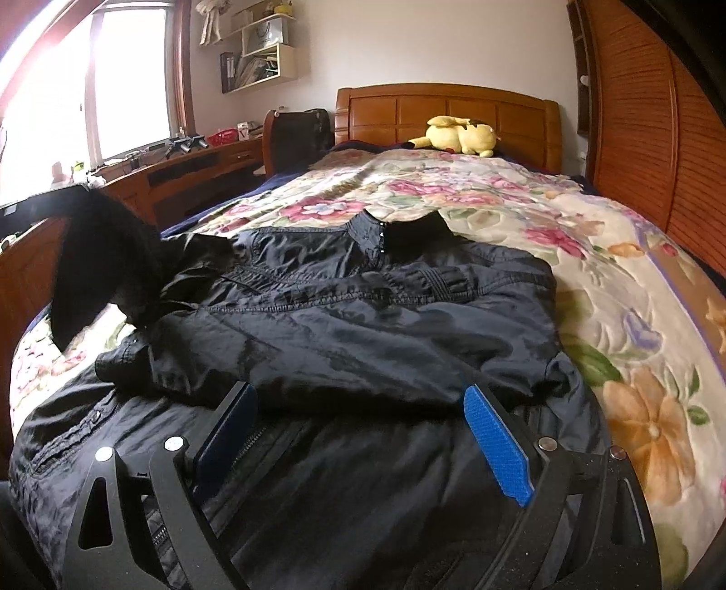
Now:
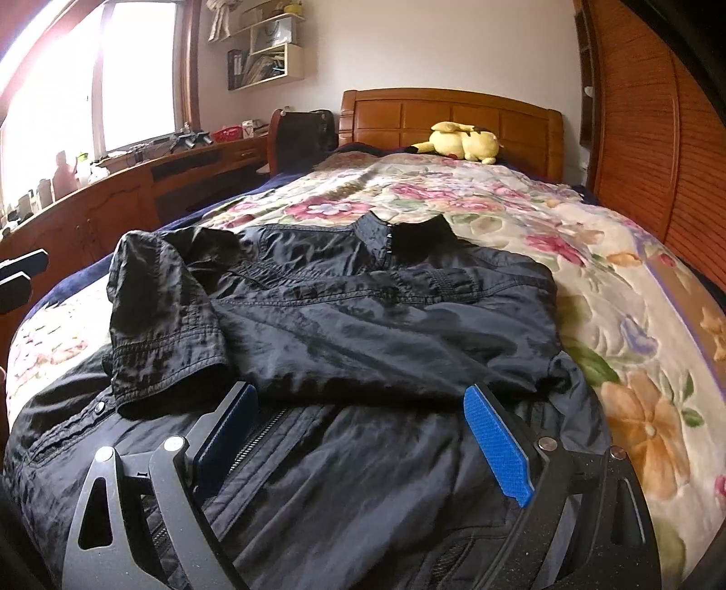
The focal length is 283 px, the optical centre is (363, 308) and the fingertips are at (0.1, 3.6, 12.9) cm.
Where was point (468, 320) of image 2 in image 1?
[463, 321]
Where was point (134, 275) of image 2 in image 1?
[129, 284]
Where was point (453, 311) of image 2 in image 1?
[446, 312]
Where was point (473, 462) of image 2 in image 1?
[464, 470]
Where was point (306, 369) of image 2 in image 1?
[296, 376]
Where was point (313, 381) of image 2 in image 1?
[302, 390]
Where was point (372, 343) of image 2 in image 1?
[363, 348]
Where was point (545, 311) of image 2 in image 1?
[543, 308]
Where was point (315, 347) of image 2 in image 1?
[305, 353]
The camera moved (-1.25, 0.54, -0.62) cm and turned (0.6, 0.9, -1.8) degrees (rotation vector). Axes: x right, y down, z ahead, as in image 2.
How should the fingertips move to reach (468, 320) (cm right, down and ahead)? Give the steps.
Same point in image 1: (463, 321)
Lens distortion: too large to triangulate
Depth by eye ≈ 23.9 cm
Right of the camera ≈ 9.3 cm
Down from the camera ≈ 1.1 cm
Offset = (right, down, depth) - fingertips = (9.3, 1.1, 23.9) - (0.1, 3.6, 12.9) = (9.2, -2.5, 11.0) cm
Would closing now pinch that exact spot? no
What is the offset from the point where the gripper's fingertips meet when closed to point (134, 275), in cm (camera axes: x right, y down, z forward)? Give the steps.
Same point in image 1: (129, 284)
Lens distortion: too large to triangulate
Depth by eye ≈ 19.8 cm
Right of the camera ≈ -21.3 cm
Down from the camera ≈ -3.1 cm
Offset = (right, down, depth) - fingertips = (-21.3, -3.1, 19.8) - (0.1, 3.6, 12.9) = (-21.4, -6.7, 6.9) cm
Would closing now pinch that exact spot? no
